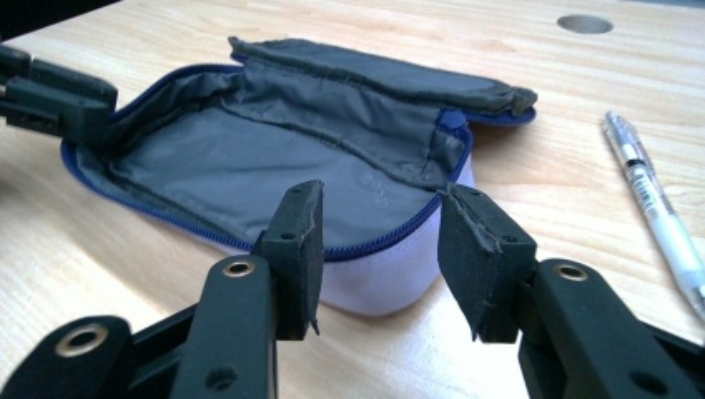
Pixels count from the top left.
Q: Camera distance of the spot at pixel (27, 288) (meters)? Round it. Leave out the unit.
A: 0.17
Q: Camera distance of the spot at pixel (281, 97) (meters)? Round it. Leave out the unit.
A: 0.25
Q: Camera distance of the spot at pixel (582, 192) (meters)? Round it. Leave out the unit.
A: 0.20
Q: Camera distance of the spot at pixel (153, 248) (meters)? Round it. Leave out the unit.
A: 0.19
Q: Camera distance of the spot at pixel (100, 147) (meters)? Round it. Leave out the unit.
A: 0.22
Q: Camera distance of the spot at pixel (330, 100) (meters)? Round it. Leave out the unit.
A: 0.23
